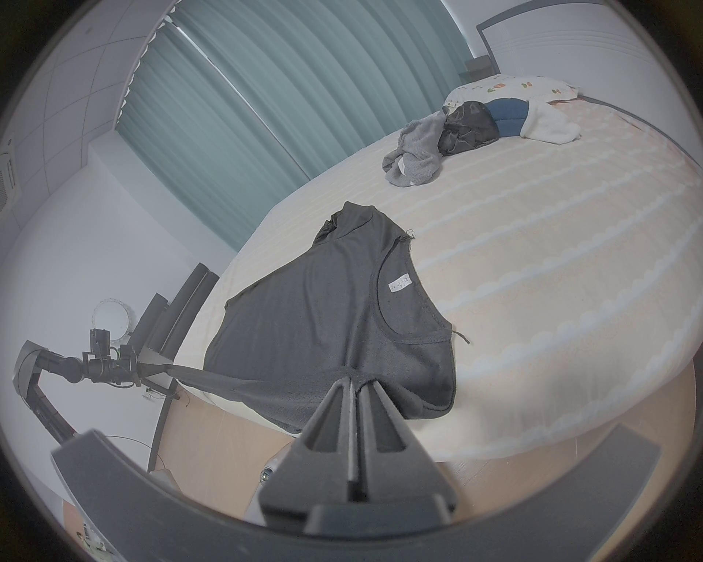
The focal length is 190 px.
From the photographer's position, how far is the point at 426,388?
15.8 cm

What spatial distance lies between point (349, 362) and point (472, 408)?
5.47 inches

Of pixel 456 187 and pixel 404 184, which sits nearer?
pixel 456 187

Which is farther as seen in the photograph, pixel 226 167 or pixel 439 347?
pixel 226 167

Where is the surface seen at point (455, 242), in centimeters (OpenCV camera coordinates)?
(15.0, -5.6, 24.8)

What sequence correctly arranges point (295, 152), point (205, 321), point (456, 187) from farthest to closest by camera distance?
1. point (295, 152)
2. point (205, 321)
3. point (456, 187)

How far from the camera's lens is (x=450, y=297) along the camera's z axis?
205 mm

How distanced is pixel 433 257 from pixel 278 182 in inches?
74.28

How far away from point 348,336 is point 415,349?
0.299 feet

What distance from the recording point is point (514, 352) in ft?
0.430

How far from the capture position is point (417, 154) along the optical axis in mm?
370

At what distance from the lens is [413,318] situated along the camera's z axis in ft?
0.699

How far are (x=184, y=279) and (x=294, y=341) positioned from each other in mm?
2434

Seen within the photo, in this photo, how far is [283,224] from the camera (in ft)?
2.896

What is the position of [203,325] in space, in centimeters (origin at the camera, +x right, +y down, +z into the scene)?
(-62.5, 18.7, 66.6)

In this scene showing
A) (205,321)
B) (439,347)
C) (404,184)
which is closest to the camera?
(439,347)

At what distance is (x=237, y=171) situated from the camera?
62.92 inches

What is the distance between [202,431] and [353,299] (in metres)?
1.584

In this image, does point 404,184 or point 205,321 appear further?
point 205,321

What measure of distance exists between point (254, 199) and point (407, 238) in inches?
82.07

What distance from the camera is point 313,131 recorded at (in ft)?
4.224

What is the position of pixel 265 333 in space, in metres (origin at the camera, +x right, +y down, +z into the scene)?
(-0.174, 0.106, 0.359)

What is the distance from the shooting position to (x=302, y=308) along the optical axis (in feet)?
1.129
